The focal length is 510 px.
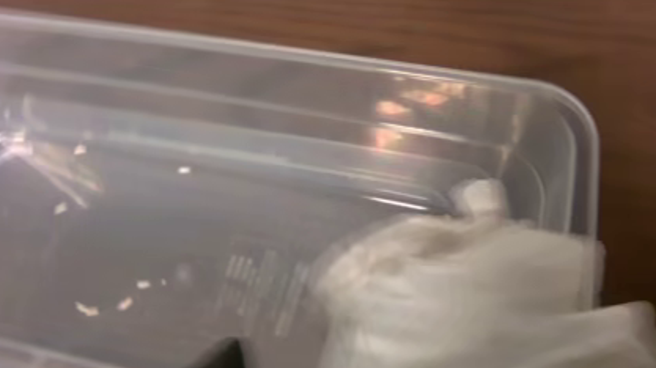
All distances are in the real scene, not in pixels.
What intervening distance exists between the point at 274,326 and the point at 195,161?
0.338ft

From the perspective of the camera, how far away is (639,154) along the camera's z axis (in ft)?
0.819

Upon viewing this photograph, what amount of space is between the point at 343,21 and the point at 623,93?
0.166 metres

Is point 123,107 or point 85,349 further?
point 123,107

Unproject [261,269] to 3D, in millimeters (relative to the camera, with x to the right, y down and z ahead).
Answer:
(-32, 42, 255)

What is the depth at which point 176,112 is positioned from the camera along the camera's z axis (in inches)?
11.35

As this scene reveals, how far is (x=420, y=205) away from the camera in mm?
255

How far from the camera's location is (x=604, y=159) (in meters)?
0.252

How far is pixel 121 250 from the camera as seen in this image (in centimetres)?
27.3

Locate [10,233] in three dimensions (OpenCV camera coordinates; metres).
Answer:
(-0.171, 0.027, 0.289)

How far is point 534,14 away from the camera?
0.966ft

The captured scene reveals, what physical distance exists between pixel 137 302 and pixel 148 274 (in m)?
0.015

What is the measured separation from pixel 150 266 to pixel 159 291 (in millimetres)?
15

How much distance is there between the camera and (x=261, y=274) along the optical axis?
25.5cm

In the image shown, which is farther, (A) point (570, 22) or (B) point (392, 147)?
(A) point (570, 22)

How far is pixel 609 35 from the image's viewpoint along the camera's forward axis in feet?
0.922

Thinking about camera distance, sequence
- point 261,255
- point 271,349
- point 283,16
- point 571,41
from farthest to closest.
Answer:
point 283,16, point 571,41, point 261,255, point 271,349

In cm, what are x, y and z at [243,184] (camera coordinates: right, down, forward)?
(-4.4, 0.1, 27.7)

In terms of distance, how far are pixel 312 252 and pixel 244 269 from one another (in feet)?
0.114

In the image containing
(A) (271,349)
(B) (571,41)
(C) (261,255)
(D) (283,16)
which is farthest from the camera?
(D) (283,16)

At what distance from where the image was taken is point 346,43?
30.8 cm

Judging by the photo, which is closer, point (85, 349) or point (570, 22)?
point (85, 349)

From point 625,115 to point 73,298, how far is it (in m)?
0.302
